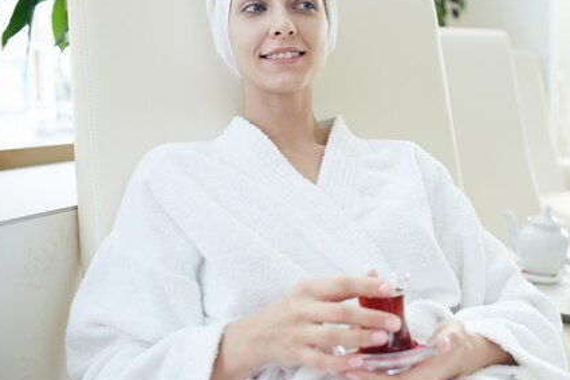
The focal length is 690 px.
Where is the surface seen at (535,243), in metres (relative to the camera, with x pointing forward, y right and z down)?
(1.53, 0.57, 0.12)

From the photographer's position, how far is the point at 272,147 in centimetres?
115

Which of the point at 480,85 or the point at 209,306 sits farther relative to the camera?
the point at 480,85

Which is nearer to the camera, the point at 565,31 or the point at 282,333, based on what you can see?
the point at 282,333

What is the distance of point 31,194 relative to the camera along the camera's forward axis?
4.77ft

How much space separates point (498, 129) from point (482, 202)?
0.82ft

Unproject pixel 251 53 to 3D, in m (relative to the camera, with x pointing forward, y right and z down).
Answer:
(1.16, -0.06, -0.23)

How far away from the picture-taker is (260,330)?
2.97 feet

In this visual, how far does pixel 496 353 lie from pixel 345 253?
0.27 m

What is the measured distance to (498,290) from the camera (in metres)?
1.17

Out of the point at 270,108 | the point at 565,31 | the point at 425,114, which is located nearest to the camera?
the point at 270,108

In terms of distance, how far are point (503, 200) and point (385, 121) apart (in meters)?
0.92

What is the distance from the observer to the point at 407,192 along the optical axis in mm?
1162

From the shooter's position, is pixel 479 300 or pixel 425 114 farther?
pixel 425 114

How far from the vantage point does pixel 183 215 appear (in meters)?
1.05

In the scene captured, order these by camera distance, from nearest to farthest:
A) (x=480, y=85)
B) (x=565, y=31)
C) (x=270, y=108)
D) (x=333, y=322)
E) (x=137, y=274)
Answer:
(x=333, y=322)
(x=137, y=274)
(x=270, y=108)
(x=480, y=85)
(x=565, y=31)

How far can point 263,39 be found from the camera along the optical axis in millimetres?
1141

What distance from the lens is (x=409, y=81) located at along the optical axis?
1511 mm

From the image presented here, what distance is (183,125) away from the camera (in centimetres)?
128

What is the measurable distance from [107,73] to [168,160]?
0.25 metres

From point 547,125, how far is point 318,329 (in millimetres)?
2333

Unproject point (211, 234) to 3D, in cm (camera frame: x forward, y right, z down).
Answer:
(103, -11, 7)

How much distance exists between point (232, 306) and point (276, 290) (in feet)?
0.22
